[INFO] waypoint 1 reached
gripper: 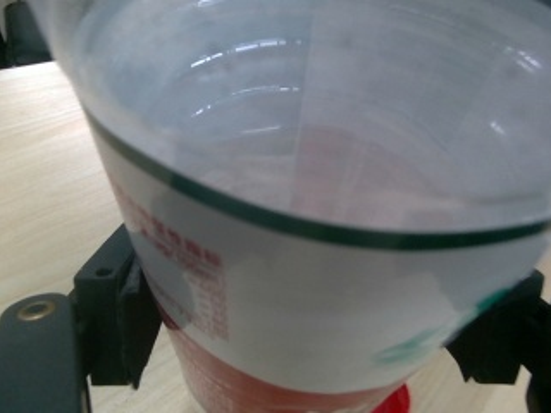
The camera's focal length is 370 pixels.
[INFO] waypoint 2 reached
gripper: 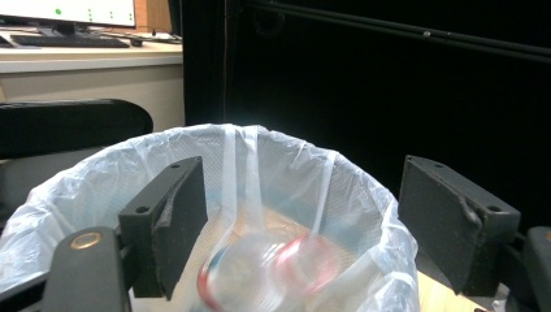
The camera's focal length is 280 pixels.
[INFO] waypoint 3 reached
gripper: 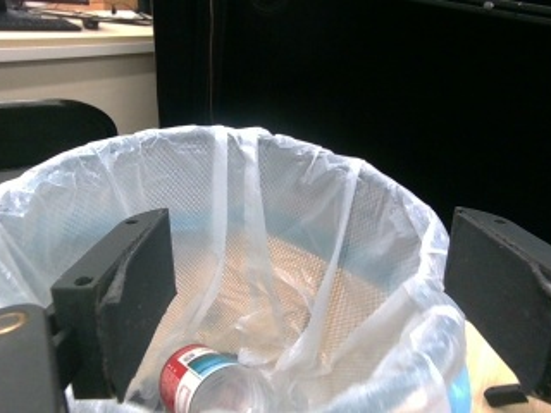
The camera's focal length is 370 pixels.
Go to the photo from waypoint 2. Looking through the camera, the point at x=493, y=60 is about 91.4cm away.
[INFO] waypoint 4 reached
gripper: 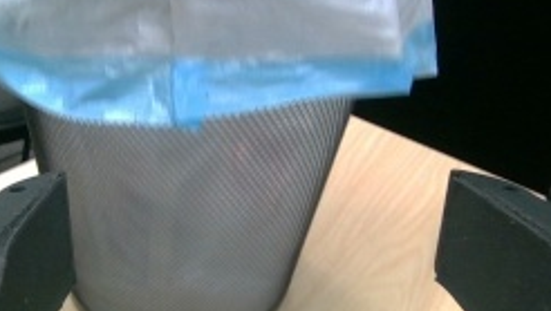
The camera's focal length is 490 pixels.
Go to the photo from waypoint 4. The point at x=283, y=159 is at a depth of 25.5cm.
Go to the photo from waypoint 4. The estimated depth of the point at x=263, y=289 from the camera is 33.2cm.
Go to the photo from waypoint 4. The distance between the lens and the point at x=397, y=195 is 54.5cm.
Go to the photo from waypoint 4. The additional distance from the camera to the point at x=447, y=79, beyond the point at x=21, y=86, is 114.0cm.
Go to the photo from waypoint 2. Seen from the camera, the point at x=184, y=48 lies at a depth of 135.7cm.
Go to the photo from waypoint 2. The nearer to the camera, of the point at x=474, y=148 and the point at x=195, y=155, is the point at x=195, y=155.
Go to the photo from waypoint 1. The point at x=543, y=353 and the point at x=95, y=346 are 8.3cm apart.
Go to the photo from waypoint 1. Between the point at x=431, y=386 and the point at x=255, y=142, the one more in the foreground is the point at x=255, y=142.
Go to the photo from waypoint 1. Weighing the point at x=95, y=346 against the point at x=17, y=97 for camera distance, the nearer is the point at x=95, y=346.
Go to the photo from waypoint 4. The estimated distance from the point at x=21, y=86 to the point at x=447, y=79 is 126.8cm.
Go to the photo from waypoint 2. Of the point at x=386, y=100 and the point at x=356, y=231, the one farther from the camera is the point at x=386, y=100.
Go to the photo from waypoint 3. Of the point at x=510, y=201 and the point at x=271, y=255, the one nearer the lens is the point at x=271, y=255.
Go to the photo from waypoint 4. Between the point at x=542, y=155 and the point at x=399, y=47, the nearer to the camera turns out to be the point at x=399, y=47.
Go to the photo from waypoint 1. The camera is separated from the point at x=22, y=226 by 19.7cm.
